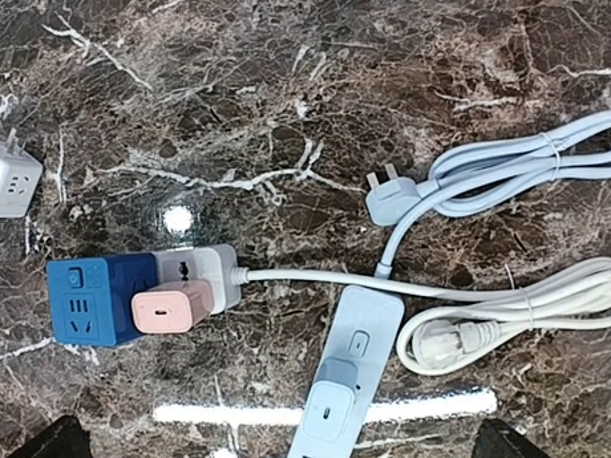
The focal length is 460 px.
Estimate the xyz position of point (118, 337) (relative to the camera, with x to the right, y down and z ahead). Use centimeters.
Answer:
(-11.9, 7.1, 27.0)

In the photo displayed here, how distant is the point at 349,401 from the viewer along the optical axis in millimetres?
261

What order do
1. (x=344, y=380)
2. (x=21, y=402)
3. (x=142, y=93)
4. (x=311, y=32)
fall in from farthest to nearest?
1. (x=21, y=402)
2. (x=142, y=93)
3. (x=311, y=32)
4. (x=344, y=380)

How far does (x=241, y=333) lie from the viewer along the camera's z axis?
13.72 inches

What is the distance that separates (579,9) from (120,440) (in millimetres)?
548

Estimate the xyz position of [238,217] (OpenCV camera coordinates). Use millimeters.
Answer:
(-51, -9, 345)

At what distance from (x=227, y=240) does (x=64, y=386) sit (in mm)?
237

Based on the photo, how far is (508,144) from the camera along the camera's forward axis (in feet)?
0.928

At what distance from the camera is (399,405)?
0.324 m

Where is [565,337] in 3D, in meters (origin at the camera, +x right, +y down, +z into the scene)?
(0.194, 0.081, 0.296)

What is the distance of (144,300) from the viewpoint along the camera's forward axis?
280 millimetres

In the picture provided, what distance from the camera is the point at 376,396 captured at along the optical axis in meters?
0.327

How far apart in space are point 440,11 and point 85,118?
0.317 metres

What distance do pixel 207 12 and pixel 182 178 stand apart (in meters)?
0.142

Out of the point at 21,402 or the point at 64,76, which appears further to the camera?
the point at 21,402

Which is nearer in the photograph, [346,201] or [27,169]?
[346,201]

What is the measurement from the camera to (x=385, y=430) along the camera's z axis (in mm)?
326

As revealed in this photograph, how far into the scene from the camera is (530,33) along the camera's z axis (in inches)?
11.54

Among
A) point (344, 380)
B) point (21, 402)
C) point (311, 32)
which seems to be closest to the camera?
point (344, 380)

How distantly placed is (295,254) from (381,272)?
68 millimetres

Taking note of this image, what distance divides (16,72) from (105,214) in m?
0.201

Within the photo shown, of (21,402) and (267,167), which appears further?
(21,402)

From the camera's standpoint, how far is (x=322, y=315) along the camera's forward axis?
13.16 inches
